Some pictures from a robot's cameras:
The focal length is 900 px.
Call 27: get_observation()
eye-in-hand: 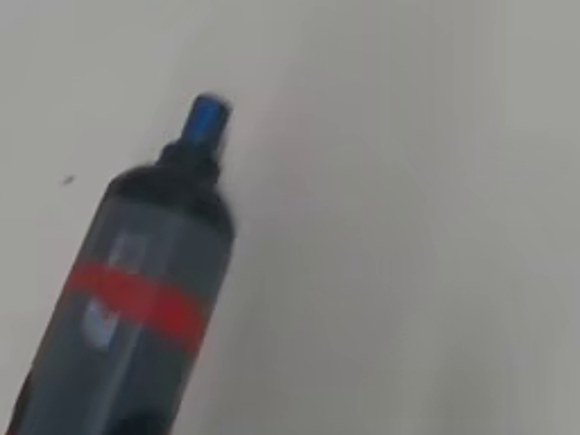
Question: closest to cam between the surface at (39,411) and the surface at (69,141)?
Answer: The surface at (39,411).

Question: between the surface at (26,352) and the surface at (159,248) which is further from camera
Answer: The surface at (26,352).

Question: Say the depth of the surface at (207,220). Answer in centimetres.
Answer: 19.5 cm.

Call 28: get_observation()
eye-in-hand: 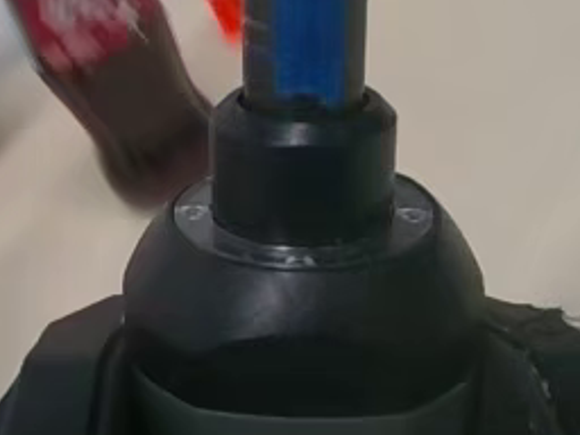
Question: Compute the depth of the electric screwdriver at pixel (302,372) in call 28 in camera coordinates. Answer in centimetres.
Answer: 7.4 cm.

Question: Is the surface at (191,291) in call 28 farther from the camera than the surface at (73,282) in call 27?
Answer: Nope.

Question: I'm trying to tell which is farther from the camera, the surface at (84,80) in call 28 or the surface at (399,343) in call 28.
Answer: The surface at (84,80) in call 28.

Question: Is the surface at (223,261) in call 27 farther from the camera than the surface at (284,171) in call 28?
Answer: Yep.

